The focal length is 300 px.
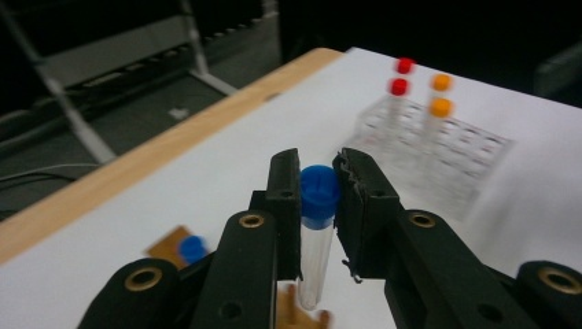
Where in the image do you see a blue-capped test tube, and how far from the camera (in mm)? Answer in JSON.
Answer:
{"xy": [316, 232], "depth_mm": 98}

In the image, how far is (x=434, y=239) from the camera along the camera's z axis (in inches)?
2.53

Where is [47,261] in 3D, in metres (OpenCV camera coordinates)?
(-0.268, 0.106, 0.325)

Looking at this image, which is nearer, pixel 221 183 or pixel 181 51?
pixel 221 183

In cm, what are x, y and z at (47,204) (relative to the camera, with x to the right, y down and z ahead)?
(-33.8, 5.5, 41.0)

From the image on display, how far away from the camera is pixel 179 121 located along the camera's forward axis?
1.57 m

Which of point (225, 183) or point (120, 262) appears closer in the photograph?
point (120, 262)

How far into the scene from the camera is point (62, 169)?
4.478 ft

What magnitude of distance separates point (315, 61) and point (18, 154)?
5.292 ft

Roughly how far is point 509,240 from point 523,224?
32 mm

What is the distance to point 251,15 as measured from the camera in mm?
2496

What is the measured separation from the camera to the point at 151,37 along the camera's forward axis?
1609mm

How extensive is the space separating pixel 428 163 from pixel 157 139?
1.383 ft

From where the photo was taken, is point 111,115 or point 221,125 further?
point 111,115

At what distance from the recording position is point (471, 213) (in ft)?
1.12

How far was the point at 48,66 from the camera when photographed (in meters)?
1.35

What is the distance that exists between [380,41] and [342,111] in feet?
2.60

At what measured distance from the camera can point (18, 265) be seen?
0.32m
